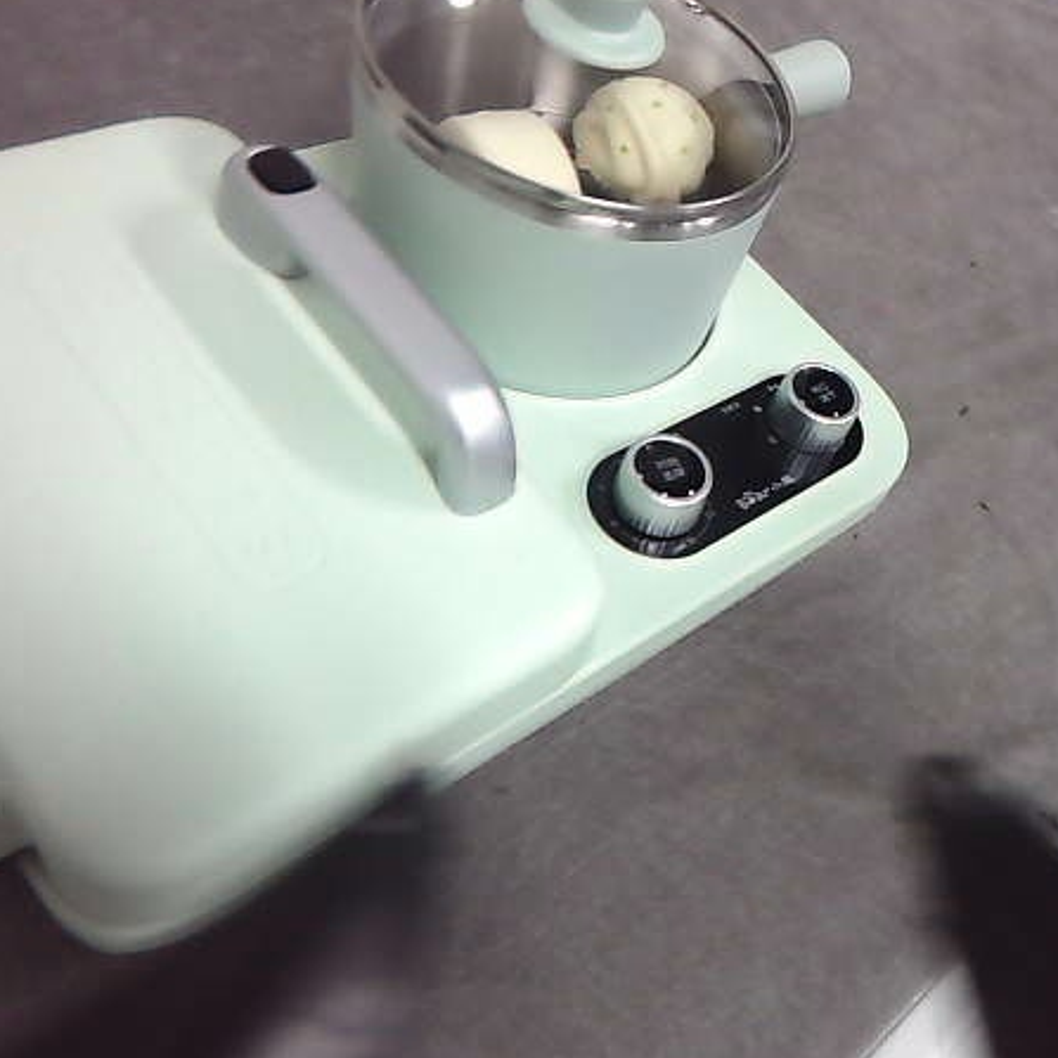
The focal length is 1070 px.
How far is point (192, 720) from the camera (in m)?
0.274
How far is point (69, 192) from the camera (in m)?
0.356
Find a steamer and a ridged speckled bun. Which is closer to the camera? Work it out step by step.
Steamer: at (552, 278), depth ≈ 36.1 cm
Ridged speckled bun: at (640, 133), depth ≈ 41.0 cm
Compare the depths: 36.1 < 41.0
Closer to the camera: steamer
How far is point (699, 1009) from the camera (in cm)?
35.6
